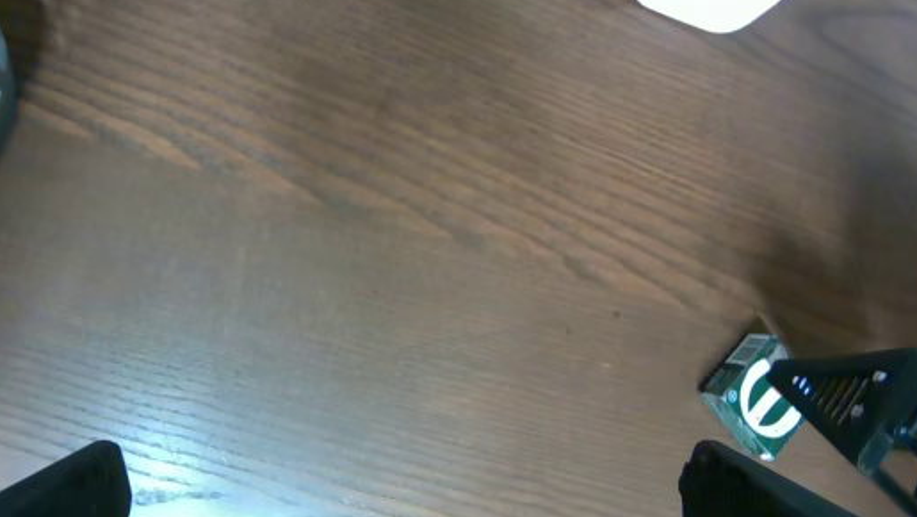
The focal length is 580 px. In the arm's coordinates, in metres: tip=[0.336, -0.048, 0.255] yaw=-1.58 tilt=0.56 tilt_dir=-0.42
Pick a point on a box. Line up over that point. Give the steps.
Box: at (761, 419)
Spot straight below the gripper: (291, 348)
Gap right in the picture ≈ 0.310 m
Gap up in the picture ≈ -0.048 m
Picture right, in the arm's axes = (cos(yaw), sin(yaw)) = (cos(-1.58), sin(-1.58)) = (-0.009, -1.000)
Picture up, in the arm's axes = (-sin(yaw), cos(yaw)) = (1.000, -0.009)
Move = gap right · picture right + gap up · picture up = 0.310 · (-0.009, -1.000) + (-0.048) · (1.000, -0.009) = (-0.051, -0.310) m
New position = tip + move = (0.336, -0.048) + (-0.051, -0.310) = (0.285, -0.358) m
Length of the move = √((-0.051)² + (-0.310)²) = 0.314 m
Lined up already (within 0.02 m)? 0.314 ≥ 0.02, so no
